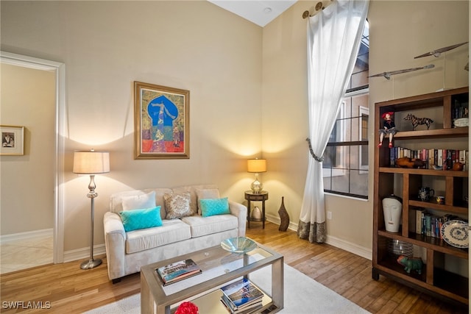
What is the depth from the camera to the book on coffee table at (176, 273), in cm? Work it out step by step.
Opposite edges: (159, 277), (197, 264)
Real size across the line of sight ≈ 31.5 cm
Size in the image = √((197 - 159)² + (277 - 264)²) = 40 px
Focal length ≈ 220 px
Distance from the camera = focal length × real size / size in the image = 220 × 31.5 / 40 = 173.2 cm
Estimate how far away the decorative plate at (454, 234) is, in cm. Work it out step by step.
Opposite edges: (455, 219), (455, 247)
Real size across the line of sight ≈ 24.4 cm
Size in the image = 247 - 219 = 28 px
Distance from the camera = focal length × real size / size in the image = 220 × 24.4 / 28 = 191.7 cm
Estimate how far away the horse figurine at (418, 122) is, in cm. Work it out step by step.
Opposite edges: (403, 118), (430, 125)
Real size across the line of sight ≈ 29.4 cm
Size in the image = √((430 - 403)² + (125 - 118)²) = 28 px
Distance from the camera = focal length × real size / size in the image = 220 × 29.4 / 28 = 231.0 cm
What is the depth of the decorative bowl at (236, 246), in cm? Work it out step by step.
Opposite edges: (220, 244), (257, 244)
Real size across the line of sight ≈ 35.9 cm
Size in the image = 257 - 220 = 37 px
Distance from the camera = focal length × real size / size in the image = 220 × 35.9 / 37 = 213.5 cm
